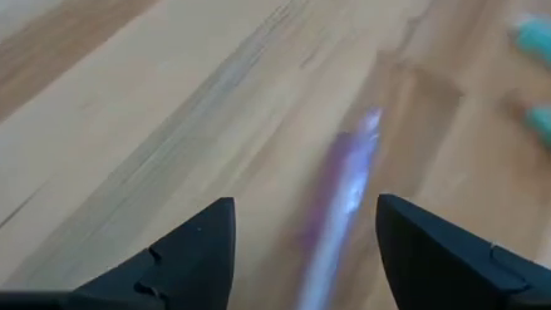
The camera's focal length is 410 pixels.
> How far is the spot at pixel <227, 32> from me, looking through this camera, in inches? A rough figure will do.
The spot at pixel <227, 32> sits about 7 inches away.
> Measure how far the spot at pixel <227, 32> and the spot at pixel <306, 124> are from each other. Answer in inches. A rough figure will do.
roughly 2 inches
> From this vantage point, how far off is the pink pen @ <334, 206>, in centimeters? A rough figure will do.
Estimated at 13 centimeters.
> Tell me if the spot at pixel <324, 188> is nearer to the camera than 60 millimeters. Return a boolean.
False
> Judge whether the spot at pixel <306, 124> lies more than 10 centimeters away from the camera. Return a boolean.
True
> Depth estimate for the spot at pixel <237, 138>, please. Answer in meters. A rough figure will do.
Approximately 0.14 meters.
